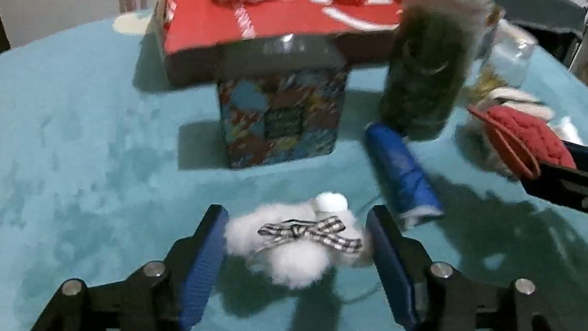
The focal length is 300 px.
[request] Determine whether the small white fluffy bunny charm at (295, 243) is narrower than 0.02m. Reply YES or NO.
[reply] NO
